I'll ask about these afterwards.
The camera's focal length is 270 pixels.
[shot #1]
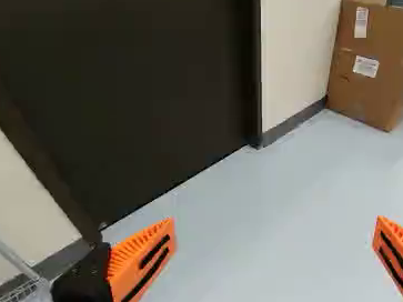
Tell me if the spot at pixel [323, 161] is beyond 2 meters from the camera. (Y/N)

N

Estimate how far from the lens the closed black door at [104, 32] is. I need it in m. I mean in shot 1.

0.92

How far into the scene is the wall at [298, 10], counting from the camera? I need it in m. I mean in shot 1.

1.22

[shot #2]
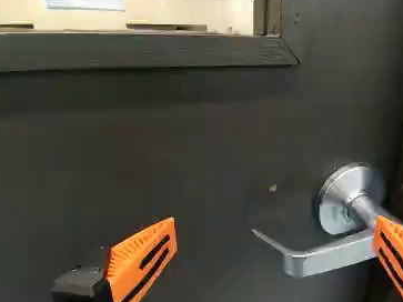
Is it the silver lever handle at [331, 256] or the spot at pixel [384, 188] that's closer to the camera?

silver lever handle at [331, 256]

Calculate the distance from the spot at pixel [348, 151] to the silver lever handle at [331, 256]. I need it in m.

0.11

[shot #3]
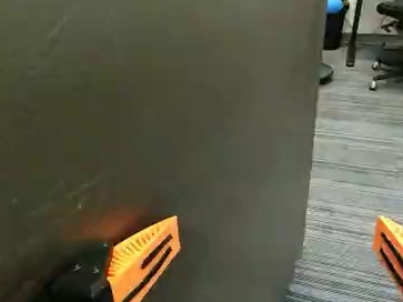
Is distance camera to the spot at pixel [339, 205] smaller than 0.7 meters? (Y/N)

N

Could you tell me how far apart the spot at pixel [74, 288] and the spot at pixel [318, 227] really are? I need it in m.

1.13

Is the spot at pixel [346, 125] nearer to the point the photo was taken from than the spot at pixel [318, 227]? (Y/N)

N

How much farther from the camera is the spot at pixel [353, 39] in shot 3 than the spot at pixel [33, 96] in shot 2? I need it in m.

2.11

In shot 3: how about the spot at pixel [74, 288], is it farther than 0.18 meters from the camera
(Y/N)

N

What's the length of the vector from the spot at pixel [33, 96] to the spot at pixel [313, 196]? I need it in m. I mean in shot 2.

0.24

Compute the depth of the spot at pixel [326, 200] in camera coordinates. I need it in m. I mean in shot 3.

1.17

